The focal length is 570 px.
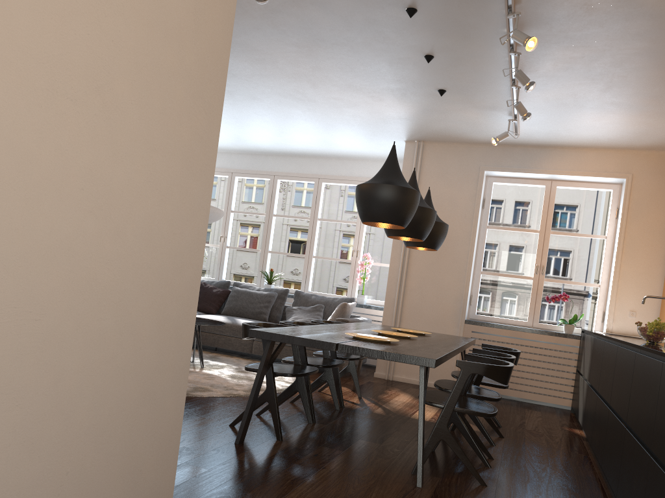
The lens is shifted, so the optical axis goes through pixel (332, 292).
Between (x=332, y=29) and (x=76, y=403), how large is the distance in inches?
139

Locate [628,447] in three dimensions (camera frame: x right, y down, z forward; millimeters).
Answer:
(1489, 779, 2884)

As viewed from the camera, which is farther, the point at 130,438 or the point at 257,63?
the point at 257,63

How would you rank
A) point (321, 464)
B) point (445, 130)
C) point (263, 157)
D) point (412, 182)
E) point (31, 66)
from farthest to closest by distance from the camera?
point (263, 157) > point (445, 130) > point (412, 182) > point (321, 464) > point (31, 66)

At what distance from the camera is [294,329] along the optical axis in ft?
12.1

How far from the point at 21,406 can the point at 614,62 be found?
4.26 m

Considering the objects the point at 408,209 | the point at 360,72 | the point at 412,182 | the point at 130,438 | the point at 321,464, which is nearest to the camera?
the point at 130,438

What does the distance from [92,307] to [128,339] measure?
0.53 feet

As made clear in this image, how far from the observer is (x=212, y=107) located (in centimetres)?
165

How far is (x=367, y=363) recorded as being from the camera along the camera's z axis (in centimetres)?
741

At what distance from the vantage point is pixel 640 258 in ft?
19.3

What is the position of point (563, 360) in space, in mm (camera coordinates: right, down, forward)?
(2442, 721, 6074)

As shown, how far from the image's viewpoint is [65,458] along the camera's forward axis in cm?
127

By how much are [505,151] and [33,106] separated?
594cm

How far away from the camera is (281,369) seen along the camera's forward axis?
12.3ft

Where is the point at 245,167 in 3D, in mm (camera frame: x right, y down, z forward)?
(-1283, -1832, 8436)

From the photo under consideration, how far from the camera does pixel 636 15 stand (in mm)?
3362

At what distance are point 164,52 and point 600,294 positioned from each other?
585cm

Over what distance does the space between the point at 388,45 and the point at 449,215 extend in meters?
2.66

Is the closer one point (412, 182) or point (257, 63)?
point (412, 182)

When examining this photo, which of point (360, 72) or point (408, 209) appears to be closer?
point (408, 209)

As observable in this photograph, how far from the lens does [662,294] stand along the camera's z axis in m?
5.79

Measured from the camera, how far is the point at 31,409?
1.16 meters
